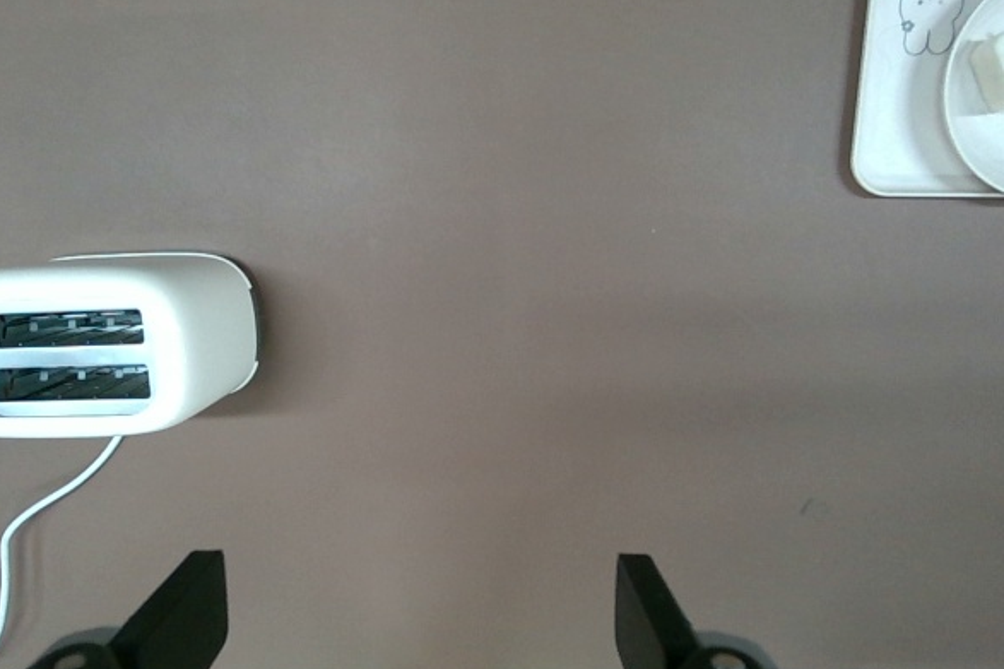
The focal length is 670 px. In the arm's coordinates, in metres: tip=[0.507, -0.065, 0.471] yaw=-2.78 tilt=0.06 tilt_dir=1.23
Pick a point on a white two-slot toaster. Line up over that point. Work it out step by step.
White two-slot toaster: at (79, 348)
Where the gripper would land: (472, 339)
Offset right in the picture ≈ -0.297 m
Offset up in the picture ≈ 0.017 m
Picture right, in the arm's axes = (cos(yaw), sin(yaw)) = (cos(-2.78), sin(-2.78)) = (-0.935, -0.354)
Picture up, in the arm's axes = (-sin(yaw), cos(yaw)) = (0.354, -0.935)
Move = offset right × picture right + offset up × picture up = -0.297 × (-0.935, -0.354) + 0.017 × (0.354, -0.935) = (0.284, 0.089) m
Goal = tip + move = (0.507, -0.065) + (0.284, 0.089) = (0.791, 0.024) m
Distance to move = √(0.284² + 0.089²) = 0.298 m
Lined up before moving (within 0.02 m)? 0.298 ≥ 0.02, so no
